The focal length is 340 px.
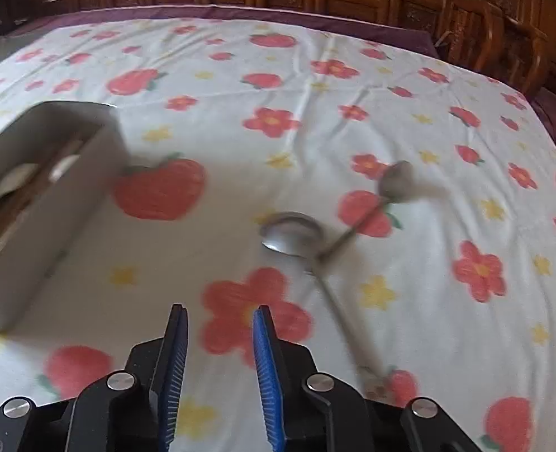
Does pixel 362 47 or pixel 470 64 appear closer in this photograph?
pixel 362 47

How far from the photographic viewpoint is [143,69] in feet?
1.41

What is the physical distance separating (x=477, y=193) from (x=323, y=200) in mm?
166

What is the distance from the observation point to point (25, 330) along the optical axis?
17.7 centimetres

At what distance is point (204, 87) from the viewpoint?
1.280 feet

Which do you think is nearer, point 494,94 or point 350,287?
point 350,287

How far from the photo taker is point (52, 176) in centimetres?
24.6

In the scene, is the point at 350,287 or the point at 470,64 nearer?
the point at 350,287

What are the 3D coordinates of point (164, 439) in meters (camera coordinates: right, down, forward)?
(-0.023, 0.047, 0.062)

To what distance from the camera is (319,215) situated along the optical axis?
10.42 inches

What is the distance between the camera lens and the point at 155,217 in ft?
0.82

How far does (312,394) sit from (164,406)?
0.04 m

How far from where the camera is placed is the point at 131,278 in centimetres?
21.4

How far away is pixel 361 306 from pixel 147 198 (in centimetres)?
18.3

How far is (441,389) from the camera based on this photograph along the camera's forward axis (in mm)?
181

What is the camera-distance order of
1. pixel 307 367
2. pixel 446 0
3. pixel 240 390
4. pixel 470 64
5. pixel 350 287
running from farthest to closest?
pixel 446 0, pixel 470 64, pixel 350 287, pixel 240 390, pixel 307 367

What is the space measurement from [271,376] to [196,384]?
0.353 ft

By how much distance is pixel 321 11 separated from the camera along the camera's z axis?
3.476ft

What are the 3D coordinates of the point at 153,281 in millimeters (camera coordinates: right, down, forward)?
(-81, 37, 214)

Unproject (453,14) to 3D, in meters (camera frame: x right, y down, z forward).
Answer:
(0.563, -0.627, 0.804)

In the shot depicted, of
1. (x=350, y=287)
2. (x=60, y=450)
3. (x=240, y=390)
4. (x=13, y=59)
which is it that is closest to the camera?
(x=60, y=450)

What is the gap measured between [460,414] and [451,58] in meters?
0.96

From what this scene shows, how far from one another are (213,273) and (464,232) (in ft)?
0.69
